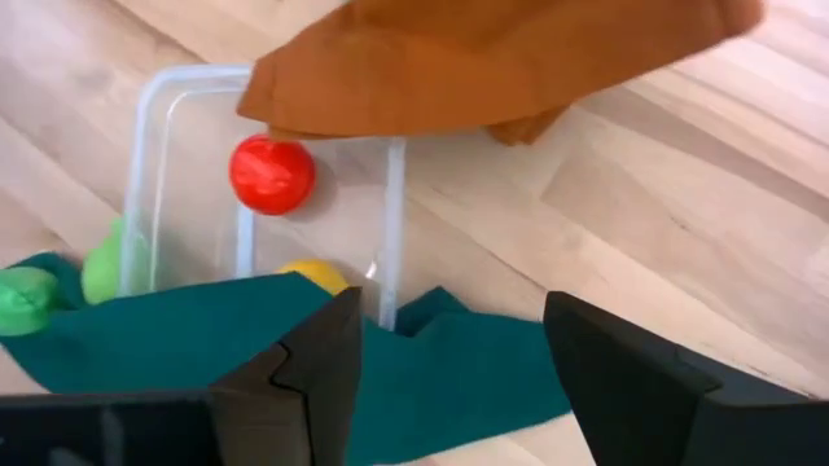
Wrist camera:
In the left-right direction, how far is the red ball seen at column 271, row 174 from the fingers?
4.1 inches to the left
How far forward of the tool tip is the red ball seen at column 271, row 174, along the tool axis?
6.7 inches
